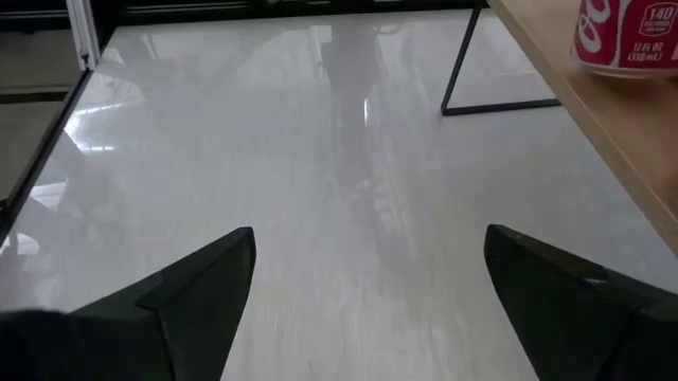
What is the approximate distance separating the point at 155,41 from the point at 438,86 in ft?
1.35

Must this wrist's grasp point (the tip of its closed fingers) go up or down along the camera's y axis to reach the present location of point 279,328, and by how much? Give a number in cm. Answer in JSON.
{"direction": "down", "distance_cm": 9.0}

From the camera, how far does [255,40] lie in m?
0.50

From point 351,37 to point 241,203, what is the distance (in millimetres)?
313

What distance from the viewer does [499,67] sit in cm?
46.2

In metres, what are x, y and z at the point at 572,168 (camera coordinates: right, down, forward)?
(0.250, -0.023, 0.362)

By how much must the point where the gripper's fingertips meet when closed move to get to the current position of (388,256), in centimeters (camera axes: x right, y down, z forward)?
(3.4, 4.0, 19.6)

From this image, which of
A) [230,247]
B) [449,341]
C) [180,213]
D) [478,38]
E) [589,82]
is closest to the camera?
[230,247]

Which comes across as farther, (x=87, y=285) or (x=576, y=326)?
(x=87, y=285)

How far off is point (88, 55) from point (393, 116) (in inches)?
16.44

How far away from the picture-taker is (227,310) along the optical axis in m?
0.09

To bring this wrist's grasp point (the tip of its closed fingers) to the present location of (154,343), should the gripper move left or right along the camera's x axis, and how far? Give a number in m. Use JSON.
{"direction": "left", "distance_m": 0.042}

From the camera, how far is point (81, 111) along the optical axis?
0.41 metres

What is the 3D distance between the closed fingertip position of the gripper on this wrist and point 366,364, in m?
0.18

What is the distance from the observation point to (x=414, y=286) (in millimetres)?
289

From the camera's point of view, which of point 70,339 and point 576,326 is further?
point 576,326

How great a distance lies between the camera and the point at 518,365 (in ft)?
0.83

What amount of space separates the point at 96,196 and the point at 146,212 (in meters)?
0.06

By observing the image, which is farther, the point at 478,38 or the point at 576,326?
the point at 478,38

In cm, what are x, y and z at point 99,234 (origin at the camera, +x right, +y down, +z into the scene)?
(-22.2, 4.1, 31.7)

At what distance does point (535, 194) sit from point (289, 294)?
0.26 meters

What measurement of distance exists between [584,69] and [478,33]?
336mm

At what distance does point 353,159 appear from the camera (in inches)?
14.57

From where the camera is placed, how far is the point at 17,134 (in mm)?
1423

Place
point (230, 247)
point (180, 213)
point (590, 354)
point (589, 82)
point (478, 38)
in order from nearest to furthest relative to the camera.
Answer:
point (590, 354) < point (230, 247) < point (589, 82) < point (180, 213) < point (478, 38)

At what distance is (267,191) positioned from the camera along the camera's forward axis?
0.35 metres

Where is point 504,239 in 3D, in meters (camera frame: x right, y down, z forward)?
(0.047, 0.014, 0.095)
